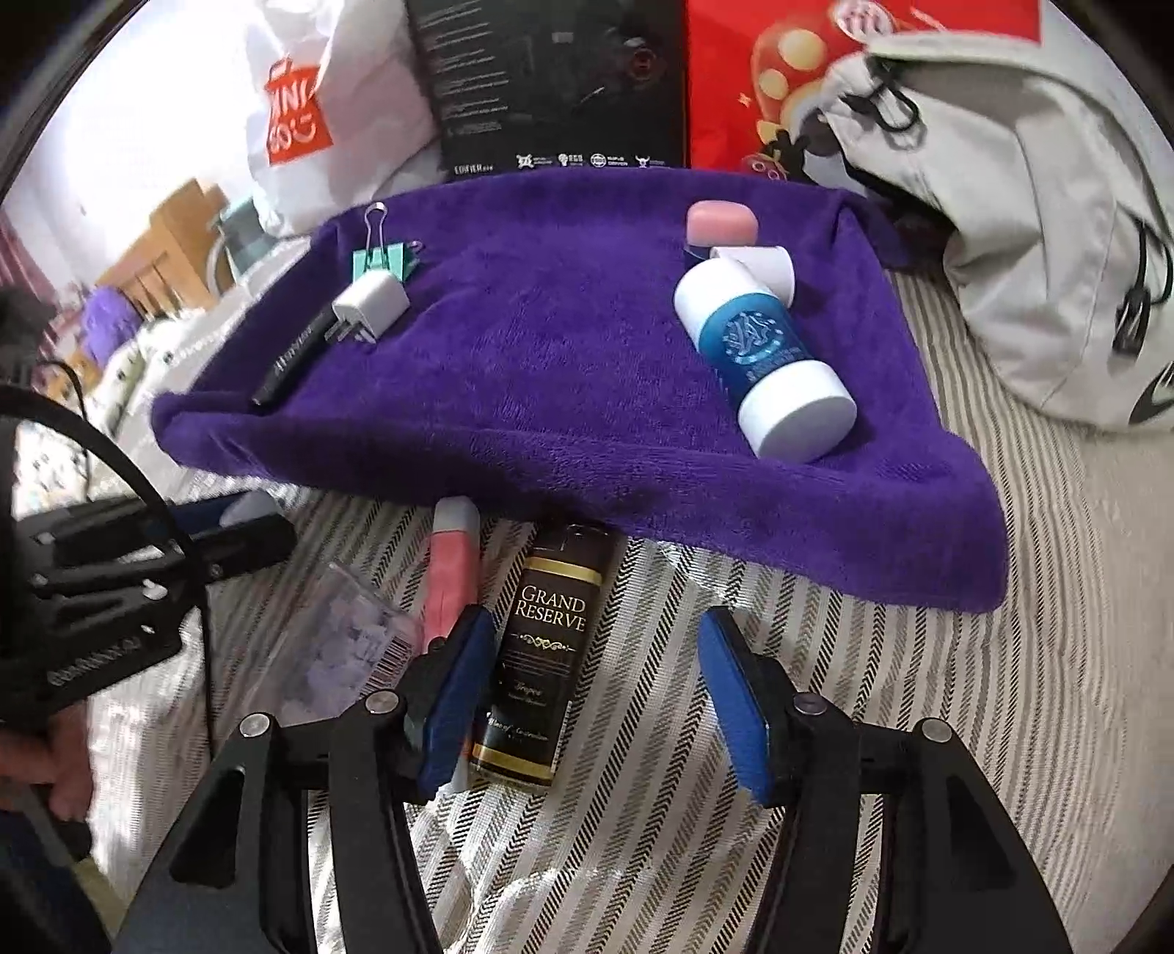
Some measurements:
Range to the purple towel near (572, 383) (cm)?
16.8 centimetres
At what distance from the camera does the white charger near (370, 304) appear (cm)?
18.6 centimetres
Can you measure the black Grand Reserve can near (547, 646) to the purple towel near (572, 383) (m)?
0.099 metres
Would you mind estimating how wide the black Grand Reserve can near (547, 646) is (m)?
0.023 metres
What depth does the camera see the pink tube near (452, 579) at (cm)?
12.3 centimetres
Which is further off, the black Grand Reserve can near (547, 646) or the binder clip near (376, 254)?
The binder clip
